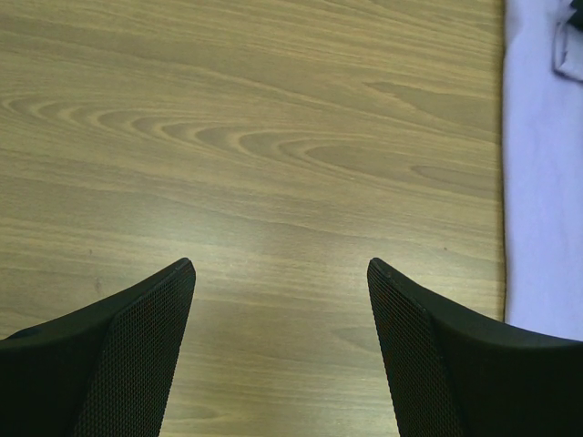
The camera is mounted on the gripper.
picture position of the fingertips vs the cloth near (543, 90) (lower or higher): Lower.
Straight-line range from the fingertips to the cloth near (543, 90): 349 millimetres.
